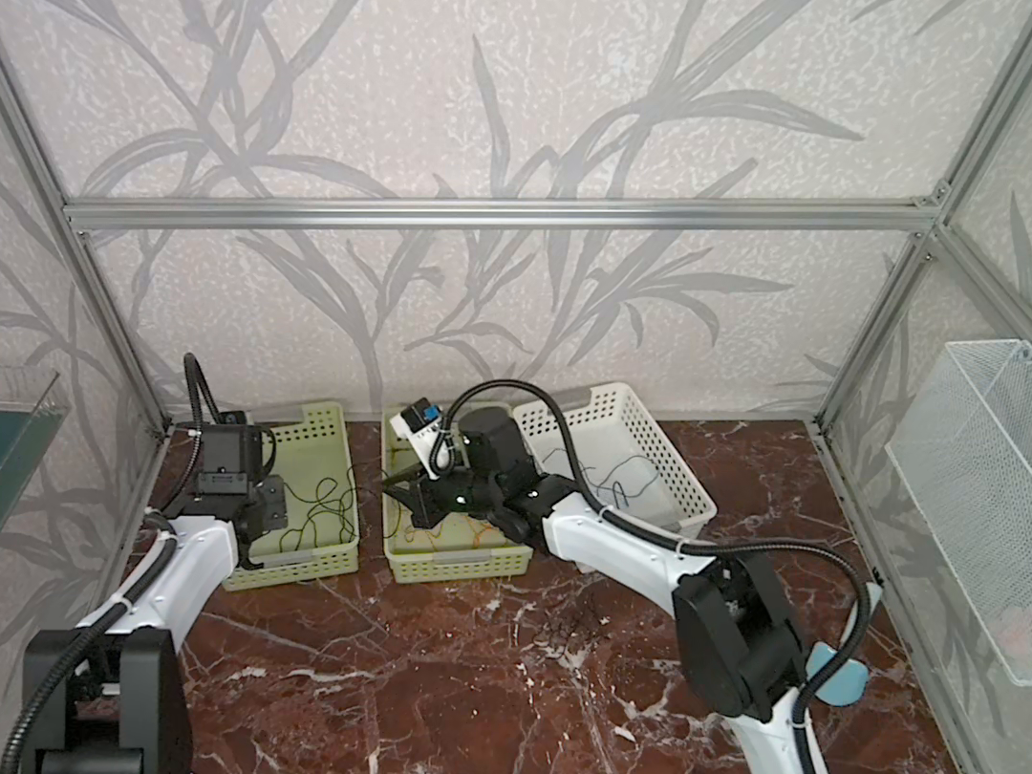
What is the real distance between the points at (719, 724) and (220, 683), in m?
0.648
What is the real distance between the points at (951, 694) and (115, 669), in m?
1.039
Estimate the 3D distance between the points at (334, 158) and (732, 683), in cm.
79.0
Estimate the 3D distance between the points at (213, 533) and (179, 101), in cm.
58.4
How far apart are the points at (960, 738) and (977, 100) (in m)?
0.811
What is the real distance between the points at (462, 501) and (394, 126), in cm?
49.1
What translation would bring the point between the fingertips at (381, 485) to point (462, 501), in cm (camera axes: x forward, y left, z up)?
-9.4, -10.6, -1.7
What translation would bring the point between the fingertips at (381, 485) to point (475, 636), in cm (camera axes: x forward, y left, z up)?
4.5, -12.4, -20.9
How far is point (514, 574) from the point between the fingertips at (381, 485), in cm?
24.7
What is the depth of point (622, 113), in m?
0.890
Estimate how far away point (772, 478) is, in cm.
115.6
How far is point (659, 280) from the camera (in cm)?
108.0
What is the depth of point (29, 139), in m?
0.869
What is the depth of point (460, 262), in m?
1.049
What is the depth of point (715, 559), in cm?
60.2
